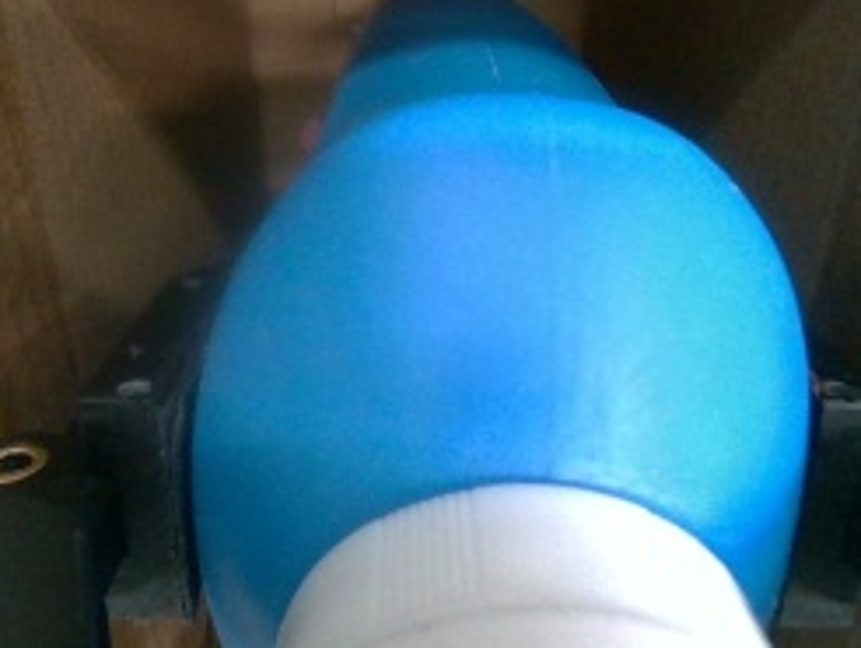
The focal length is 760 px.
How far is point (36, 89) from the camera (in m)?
0.082
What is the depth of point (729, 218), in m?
0.070
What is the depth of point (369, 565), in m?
0.056
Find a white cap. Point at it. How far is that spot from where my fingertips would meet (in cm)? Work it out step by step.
Where the fingertips would meet: pixel (439, 317), depth ≈ 11.4 cm
White cap: pixel (516, 583), depth ≈ 5.0 cm
Ahead = object depth - fingertip depth = 5.0 - 11.4 = -6.4 cm
Right of the fingertips ≈ 0.0 cm
Down from the fingertips ≈ 1.4 cm
Distance = sqrt(ahead^2 + right^2 + down^2) = sqrt((-6.4)^2 + 0.0^2 + 1.4^2) = 6.6 cm
